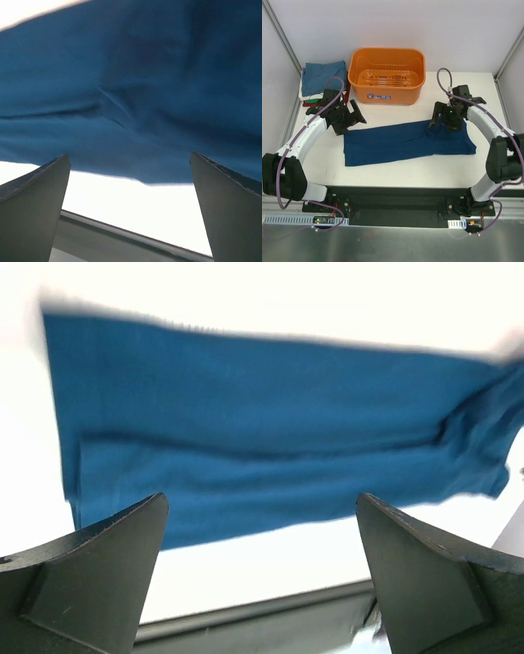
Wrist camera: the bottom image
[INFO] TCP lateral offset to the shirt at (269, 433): Right 1 cm.
